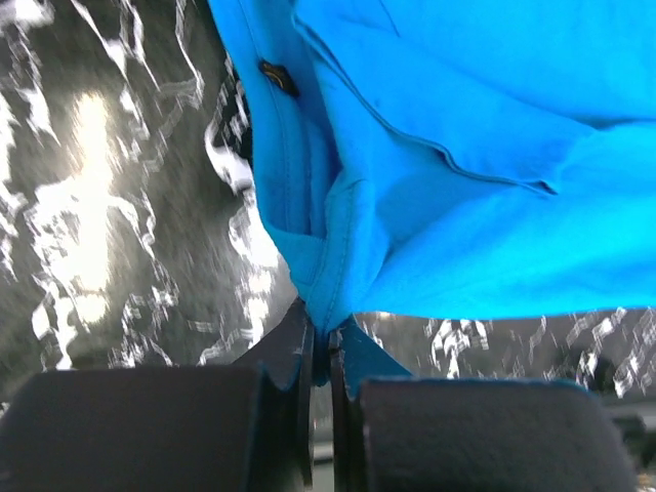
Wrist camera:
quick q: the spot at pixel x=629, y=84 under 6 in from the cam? no
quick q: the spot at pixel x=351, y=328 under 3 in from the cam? no
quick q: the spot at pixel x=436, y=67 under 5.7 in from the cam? no
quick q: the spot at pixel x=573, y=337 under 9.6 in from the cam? no
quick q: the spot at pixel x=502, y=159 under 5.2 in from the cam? no
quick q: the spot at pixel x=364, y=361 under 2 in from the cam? no
